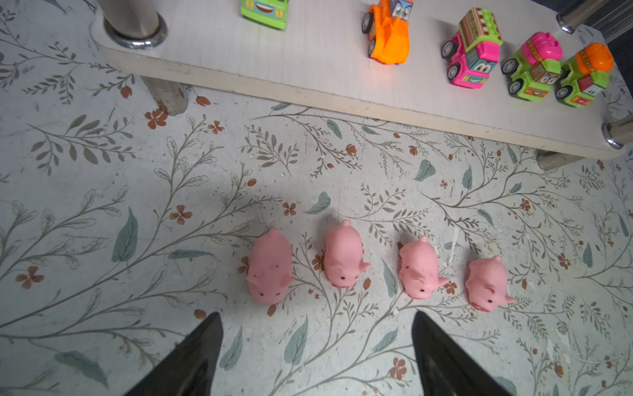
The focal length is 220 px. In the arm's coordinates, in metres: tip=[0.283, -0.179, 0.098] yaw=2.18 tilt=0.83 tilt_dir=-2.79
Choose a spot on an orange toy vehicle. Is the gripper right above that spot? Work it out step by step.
Orange toy vehicle: pixel (385, 25)
Going straight down, the gripper lands at: (284, 306)
Error right in the picture ≈ 0.054 m
Error up in the picture ≈ 0.182 m
Picture right, in the arm's axes = (cos(yaw), sin(yaw)) = (cos(2.18), sin(2.18)) = (-0.572, 0.820)
Picture up, in the arm's axes = (-sin(yaw), cos(yaw)) = (-0.820, -0.572)
Move = error right × picture right + error up × picture up = 0.054 × (-0.572, 0.820) + 0.182 × (-0.820, -0.572) = (-0.180, -0.060) m
Goal = tip + move = (0.283, -0.179) + (-0.180, -0.060) = (0.103, -0.239) m
Distance to move = √((-0.180)² + (-0.060)²) = 0.190 m
Lined up (within 0.02 m)? 0.190 ≥ 0.02, so no
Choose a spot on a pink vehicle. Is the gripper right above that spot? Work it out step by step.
Pink vehicle: pixel (471, 50)
Going straight down, the gripper lands at: (284, 306)
Error right in the picture ≈ 0.130 m
Error up in the picture ≈ 0.181 m
Picture right, in the arm's axes = (cos(yaw), sin(yaw)) = (cos(2.18), sin(2.18)) = (-0.572, 0.820)
Picture up, in the arm's axes = (-sin(yaw), cos(yaw)) = (-0.820, -0.572)
Move = error right × picture right + error up × picture up = 0.130 × (-0.572, 0.820) + 0.181 × (-0.820, -0.572) = (-0.223, 0.003) m
Goal = tip + move = (0.283, -0.179) + (-0.223, 0.003) = (0.060, -0.176) m
Distance to move = √((-0.223)² + 0.003²) = 0.223 m
Lined up (within 0.02 m)? 0.223 ≥ 0.02, so no
